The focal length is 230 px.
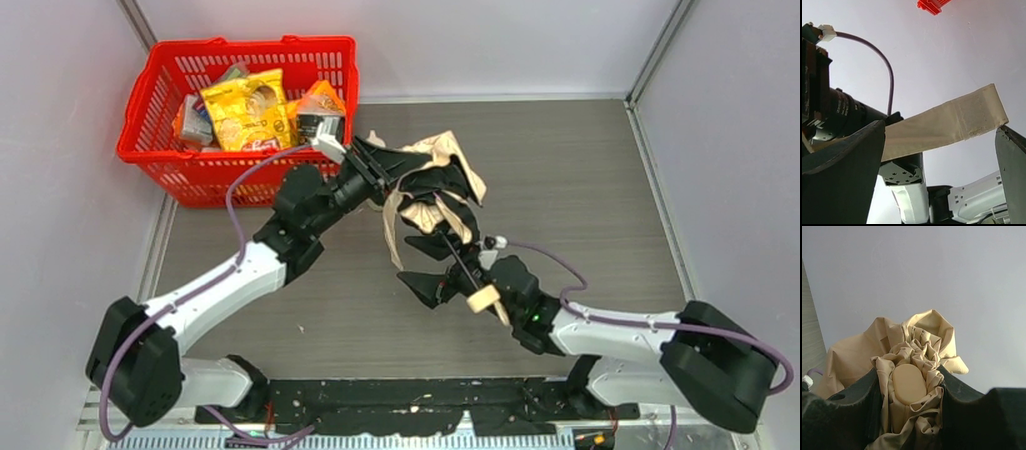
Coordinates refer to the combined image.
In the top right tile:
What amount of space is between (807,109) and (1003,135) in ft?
0.496

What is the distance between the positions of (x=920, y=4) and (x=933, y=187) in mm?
402

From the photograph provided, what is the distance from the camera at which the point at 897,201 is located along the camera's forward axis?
41.8 centimetres

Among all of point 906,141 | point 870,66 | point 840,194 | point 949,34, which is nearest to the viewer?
point 840,194

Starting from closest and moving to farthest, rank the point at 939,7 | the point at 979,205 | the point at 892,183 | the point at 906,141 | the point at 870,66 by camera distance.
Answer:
the point at 906,141 → the point at 892,183 → the point at 979,205 → the point at 939,7 → the point at 870,66

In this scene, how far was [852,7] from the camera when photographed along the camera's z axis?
2.495ft

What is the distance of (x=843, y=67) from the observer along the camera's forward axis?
829 millimetres

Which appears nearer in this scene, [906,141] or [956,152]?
[906,141]

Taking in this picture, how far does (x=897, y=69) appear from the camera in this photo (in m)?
0.766

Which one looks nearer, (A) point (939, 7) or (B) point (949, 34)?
(A) point (939, 7)

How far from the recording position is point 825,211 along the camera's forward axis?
0.270 ft

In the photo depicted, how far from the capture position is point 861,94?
83.8 centimetres

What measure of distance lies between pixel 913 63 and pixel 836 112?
1.733 feet

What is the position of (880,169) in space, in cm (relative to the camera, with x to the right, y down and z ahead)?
(-4.2, 7.5, 31.5)

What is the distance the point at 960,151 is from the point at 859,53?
0.471 metres

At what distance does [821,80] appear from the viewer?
0.761 ft

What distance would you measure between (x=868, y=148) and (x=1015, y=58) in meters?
0.632

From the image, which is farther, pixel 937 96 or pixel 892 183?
pixel 937 96

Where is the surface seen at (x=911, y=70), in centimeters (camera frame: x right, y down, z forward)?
(-0.5, -13.5, 75.1)

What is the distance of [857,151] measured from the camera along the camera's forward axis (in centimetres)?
10.8

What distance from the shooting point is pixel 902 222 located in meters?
0.477

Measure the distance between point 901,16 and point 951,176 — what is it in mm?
555

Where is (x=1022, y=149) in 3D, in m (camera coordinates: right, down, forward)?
(0.046, 0.016, 0.095)
